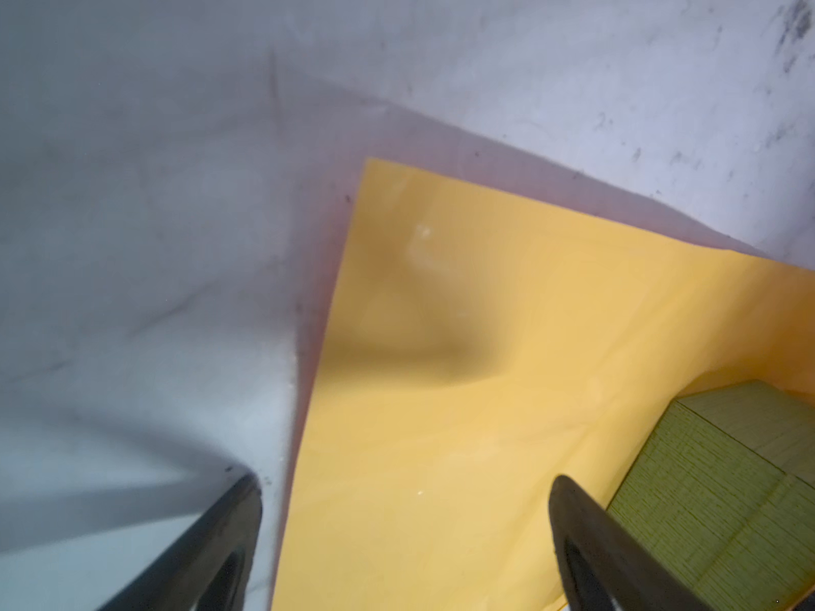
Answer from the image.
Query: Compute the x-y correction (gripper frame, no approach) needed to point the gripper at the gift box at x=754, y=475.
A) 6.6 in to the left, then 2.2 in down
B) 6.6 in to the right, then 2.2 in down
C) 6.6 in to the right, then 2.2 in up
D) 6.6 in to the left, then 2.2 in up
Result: B) 6.6 in to the right, then 2.2 in down
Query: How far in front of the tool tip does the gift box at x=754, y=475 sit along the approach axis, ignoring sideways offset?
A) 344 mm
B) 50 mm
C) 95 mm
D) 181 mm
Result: B) 50 mm
